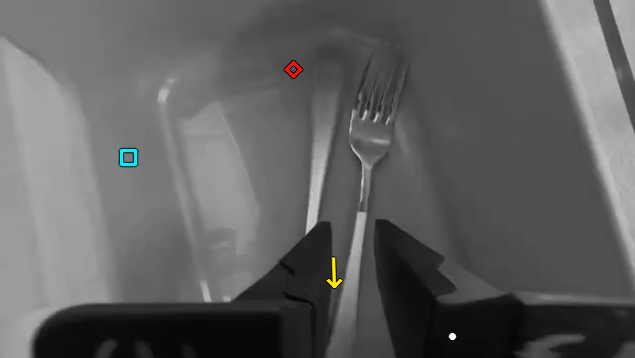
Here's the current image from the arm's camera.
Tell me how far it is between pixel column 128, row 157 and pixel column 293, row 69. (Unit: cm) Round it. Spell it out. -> eight centimetres
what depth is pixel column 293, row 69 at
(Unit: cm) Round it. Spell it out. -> sixteen centimetres
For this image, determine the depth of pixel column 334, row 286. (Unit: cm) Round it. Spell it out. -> fifteen centimetres
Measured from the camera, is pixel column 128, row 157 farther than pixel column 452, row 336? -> yes
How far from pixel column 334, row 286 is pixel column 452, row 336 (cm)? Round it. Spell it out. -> ten centimetres
